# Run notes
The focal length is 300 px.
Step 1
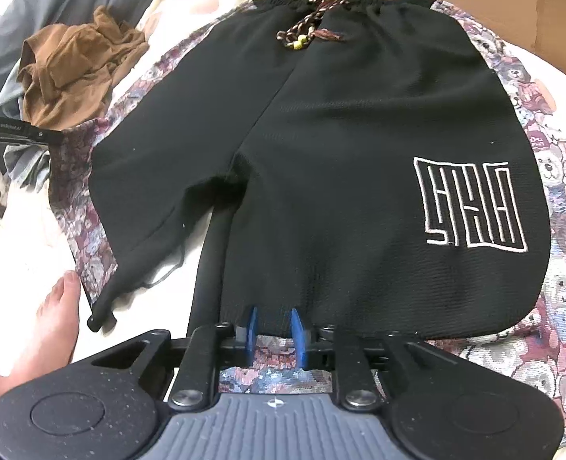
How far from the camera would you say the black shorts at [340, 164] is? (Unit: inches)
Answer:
8.3
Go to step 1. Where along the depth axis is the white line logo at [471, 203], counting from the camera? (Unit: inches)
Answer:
6.9
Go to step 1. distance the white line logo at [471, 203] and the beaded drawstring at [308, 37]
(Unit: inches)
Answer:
10.1
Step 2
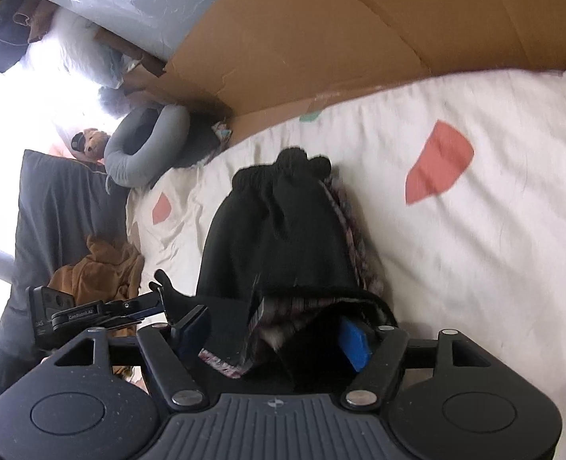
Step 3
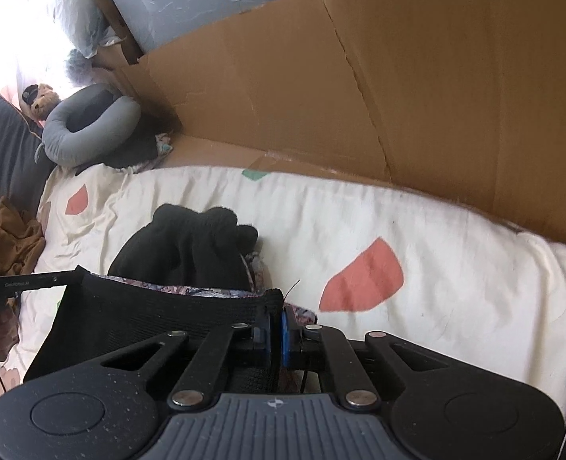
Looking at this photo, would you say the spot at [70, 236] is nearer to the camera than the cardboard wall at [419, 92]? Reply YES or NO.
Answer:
NO
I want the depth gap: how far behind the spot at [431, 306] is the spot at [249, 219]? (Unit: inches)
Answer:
5.3
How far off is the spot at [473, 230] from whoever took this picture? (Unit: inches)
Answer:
7.9
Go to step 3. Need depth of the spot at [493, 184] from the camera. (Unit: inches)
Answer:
7.4
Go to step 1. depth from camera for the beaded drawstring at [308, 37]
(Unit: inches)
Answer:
11.5
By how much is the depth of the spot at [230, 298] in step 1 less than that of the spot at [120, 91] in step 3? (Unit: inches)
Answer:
15.6
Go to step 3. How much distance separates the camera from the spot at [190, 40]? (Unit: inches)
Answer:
13.8
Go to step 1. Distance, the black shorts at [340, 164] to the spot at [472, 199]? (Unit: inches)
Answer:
3.9
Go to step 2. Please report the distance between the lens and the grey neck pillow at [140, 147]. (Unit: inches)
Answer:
26.5
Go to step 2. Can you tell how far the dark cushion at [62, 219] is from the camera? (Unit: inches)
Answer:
26.3
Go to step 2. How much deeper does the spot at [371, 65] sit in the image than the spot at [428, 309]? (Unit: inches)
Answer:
4.6
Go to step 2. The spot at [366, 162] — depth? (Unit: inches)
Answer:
10.4
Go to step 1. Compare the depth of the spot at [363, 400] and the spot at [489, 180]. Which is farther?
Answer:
spot at [489, 180]
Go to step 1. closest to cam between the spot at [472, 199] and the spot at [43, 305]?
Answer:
spot at [472, 199]
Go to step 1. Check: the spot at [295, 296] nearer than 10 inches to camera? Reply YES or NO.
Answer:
YES
